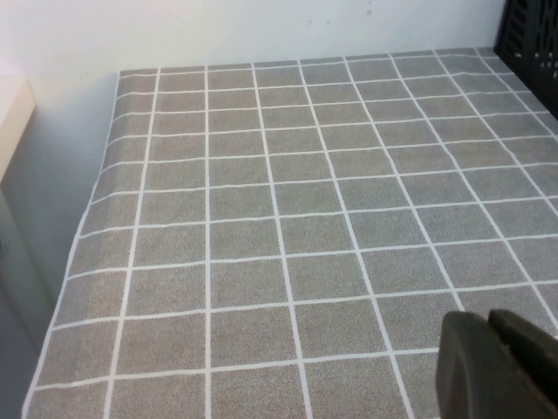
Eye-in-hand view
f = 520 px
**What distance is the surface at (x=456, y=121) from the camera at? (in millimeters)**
Its depth is about 505 millimeters.

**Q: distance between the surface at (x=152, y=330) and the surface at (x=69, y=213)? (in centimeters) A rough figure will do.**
Straight line: 44 centimeters.

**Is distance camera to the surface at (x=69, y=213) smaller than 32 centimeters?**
no

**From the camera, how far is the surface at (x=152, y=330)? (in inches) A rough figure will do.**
Estimated at 13 inches.

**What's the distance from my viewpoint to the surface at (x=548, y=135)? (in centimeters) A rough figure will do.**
I'd estimate 49 centimeters.

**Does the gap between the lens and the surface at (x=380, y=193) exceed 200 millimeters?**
yes

